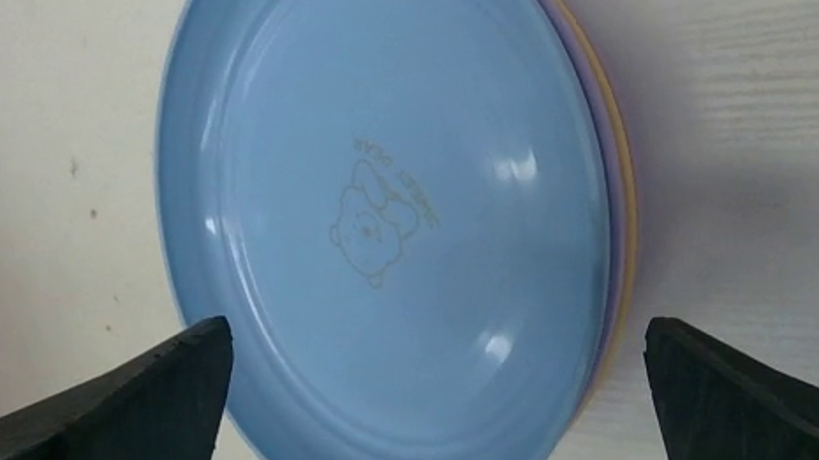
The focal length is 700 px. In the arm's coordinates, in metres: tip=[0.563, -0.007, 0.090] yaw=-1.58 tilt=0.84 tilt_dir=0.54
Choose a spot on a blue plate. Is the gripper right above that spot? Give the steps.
Blue plate: at (383, 187)
Spot straight below the gripper: (547, 276)
Offset right in the image ≈ -0.062 m
Offset up in the image ≈ 0.023 m
Image right, in the arm's axes = (cos(yaw), sin(yaw)) = (cos(-1.58), sin(-1.58)) = (-0.009, -1.000)
Image up, in the arm's axes = (-sin(yaw), cos(yaw)) = (1.000, -0.009)
Move = offset right × image right + offset up × image up = -0.062 × (-0.009, -1.000) + 0.023 × (1.000, -0.009) = (0.024, 0.062) m
Target = tip + move = (0.563, -0.007) + (0.024, 0.062) = (0.587, 0.055) m
Distance to move = √(0.024² + 0.062²) = 0.066 m
Lined up (within 0.02 m)? 0.066 ≥ 0.02, so no
